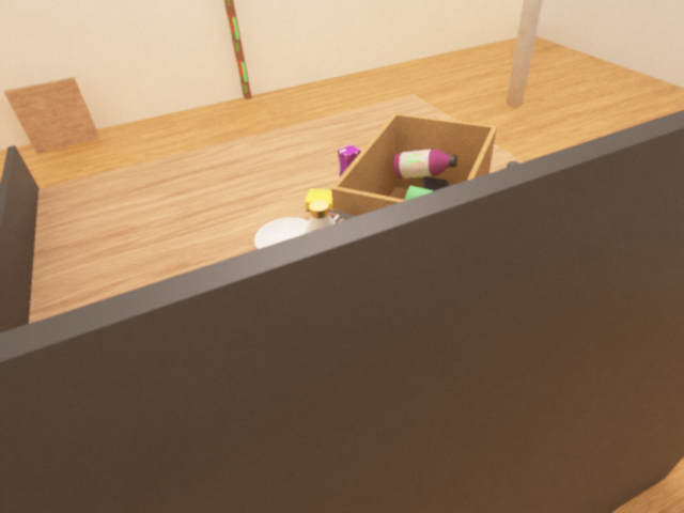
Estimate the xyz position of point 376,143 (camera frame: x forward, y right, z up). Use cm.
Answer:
(111.5, 8.3, 26.9)

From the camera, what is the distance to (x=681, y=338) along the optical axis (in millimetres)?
623

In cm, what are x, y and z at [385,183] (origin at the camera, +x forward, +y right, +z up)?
(124.7, 11.5, 19.5)

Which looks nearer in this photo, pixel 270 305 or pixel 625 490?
pixel 270 305

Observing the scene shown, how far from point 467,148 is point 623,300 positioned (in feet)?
2.538

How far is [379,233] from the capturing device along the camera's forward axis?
10.49 inches

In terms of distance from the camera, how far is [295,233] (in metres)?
1.200

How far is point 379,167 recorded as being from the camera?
117.6 cm

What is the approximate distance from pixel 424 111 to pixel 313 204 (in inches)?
44.20

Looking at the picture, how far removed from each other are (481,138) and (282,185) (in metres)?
0.579

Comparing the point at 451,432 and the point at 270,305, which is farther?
the point at 451,432

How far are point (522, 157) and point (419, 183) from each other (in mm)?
1654

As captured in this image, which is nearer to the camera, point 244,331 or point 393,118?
point 244,331

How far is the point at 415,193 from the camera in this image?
1075mm

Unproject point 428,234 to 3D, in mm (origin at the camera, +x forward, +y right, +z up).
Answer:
(285, 52, 13)

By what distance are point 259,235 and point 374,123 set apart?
73.3 centimetres

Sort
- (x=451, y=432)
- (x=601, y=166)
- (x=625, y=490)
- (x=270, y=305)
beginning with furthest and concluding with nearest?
1. (x=625, y=490)
2. (x=451, y=432)
3. (x=601, y=166)
4. (x=270, y=305)

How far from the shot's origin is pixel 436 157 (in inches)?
45.28

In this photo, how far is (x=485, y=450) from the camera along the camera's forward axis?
0.551 metres

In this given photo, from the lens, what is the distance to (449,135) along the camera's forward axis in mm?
1174

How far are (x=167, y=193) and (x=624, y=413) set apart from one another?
1247 millimetres

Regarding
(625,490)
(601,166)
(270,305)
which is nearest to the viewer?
(270,305)

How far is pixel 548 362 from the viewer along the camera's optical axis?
1.574ft
